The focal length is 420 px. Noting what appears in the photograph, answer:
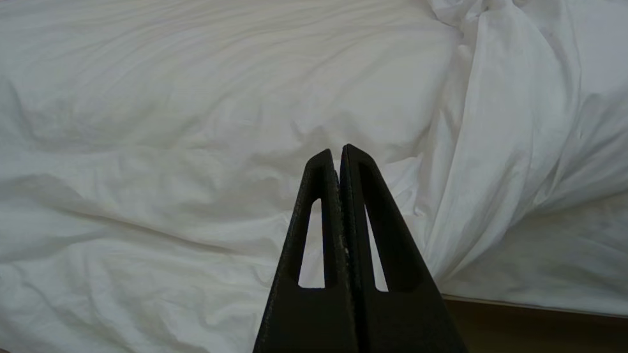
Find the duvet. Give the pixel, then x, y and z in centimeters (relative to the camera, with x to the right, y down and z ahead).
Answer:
[148, 104], at (-20.2, -8.9, 50.0)

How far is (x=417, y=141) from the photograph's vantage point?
46.7 cm

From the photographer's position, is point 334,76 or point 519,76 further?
point 334,76

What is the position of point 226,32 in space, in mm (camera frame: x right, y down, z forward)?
(-129, -212, 607)

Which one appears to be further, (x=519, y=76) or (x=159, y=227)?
(x=159, y=227)

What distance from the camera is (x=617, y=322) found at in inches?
21.32

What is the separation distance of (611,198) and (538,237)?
0.085m

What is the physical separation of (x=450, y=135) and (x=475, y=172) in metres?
0.044

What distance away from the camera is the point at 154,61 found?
1.780 feet

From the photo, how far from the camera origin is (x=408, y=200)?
386 millimetres

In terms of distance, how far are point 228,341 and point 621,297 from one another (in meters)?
0.487

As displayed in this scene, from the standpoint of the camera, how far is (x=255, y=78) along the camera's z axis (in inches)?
19.98

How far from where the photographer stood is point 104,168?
19.95 inches

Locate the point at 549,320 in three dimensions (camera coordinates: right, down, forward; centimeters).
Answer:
(32.2, 19.7, 56.8)

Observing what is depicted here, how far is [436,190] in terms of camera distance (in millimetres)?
370

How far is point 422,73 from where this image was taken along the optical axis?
499 millimetres

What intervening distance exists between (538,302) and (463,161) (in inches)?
11.77
